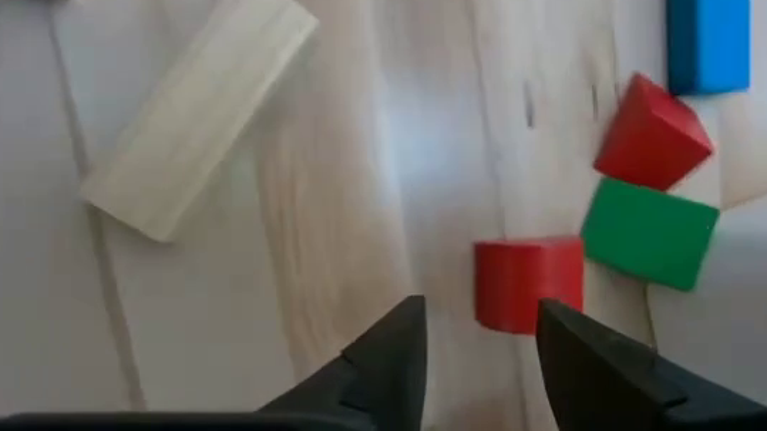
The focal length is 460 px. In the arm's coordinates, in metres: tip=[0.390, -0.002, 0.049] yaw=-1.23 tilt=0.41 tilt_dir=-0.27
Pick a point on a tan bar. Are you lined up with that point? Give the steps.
Tan bar: at (201, 108)
Going straight down, the gripper lands at: (436, 286)
Gap right in the picture ≈ -0.069 m
Gap up in the picture ≈ 0.052 m
Picture right, in the arm's axes = (cos(yaw), sin(yaw)) = (cos(-1.23), sin(-1.23)) = (0.334, -0.942)
Picture up, in the arm's axes = (-sin(yaw), cos(yaw)) = (0.942, 0.334)
Move = gap right × picture right + gap up × picture up = -0.069 × (0.334, -0.942) + 0.052 × (0.942, 0.334) = (0.026, 0.082) m
New position = tip + move = (0.390, -0.002) + (0.026, 0.082) = (0.416, 0.080) m
Distance to move = √(0.026² + 0.082²) = 0.086 m
Lined up (within 0.02 m)? 0.086 ≥ 0.02, so no
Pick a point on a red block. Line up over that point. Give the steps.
Red block: at (528, 280)
Going straight down, the gripper lands at: (436, 286)
Gap right in the picture ≈ 0.026 m
Gap up in the picture ≈ 0.004 m
Picture right, in the arm's axes = (cos(yaw), sin(yaw)) = (cos(-1.23), sin(-1.23)) = (0.334, -0.942)
Picture up, in the arm's axes = (-sin(yaw), cos(yaw)) = (0.942, 0.334)
Move = gap right × picture right + gap up × picture up = 0.026 × (0.334, -0.942) + 0.004 × (0.942, 0.334) = (0.012, -0.023) m
New position = tip + move = (0.390, -0.002) + (0.012, -0.023) = (0.402, -0.025) m
Distance to move = √(0.012² + (-0.023)²) = 0.026 m
Lined up to begin with (within 0.02 m)? 0.026 ≥ 0.02, so no
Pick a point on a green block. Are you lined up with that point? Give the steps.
Green block: at (649, 232)
Going straight down, the gripper lands at: (436, 286)
Gap right in the picture ≈ 0.071 m
Gap up in the picture ≈ 0.018 m
Picture right, in the arm's axes = (cos(yaw), sin(yaw)) = (cos(-1.23), sin(-1.23)) = (0.334, -0.942)
Picture up, in the arm's axes = (-sin(yaw), cos(yaw)) = (0.942, 0.334)
Move = gap right × picture right + gap up × picture up = 0.071 × (0.334, -0.942) + 0.018 × (0.942, 0.334) = (0.041, -0.061) m
New position = tip + move = (0.390, -0.002) + (0.041, -0.061) = (0.431, -0.063) m
Distance to move = √(0.041² + (-0.061)²) = 0.073 m
Lined up (within 0.02 m)? 0.073 ≥ 0.02, so no
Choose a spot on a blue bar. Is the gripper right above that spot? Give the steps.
Blue bar: at (706, 34)
Going straight down, the gripper lands at: (436, 286)
Gap right in the picture ≈ 0.094 m
Gap up in the picture ≈ 0.088 m
Picture right, in the arm's axes = (cos(yaw), sin(yaw)) = (cos(-1.23), sin(-1.23)) = (0.334, -0.942)
Picture up, in the arm's axes = (-sin(yaw), cos(yaw)) = (0.942, 0.334)
Move = gap right × picture right + gap up × picture up = 0.094 × (0.334, -0.942) + 0.088 × (0.942, 0.334) = (0.114, -0.059) m
New position = tip + move = (0.390, -0.002) + (0.114, -0.059) = (0.504, -0.061) m
Distance to move = √(0.114² + (-0.059)²) = 0.128 m
Lined up (within 0.02 m)? 0.128 ≥ 0.02, so no
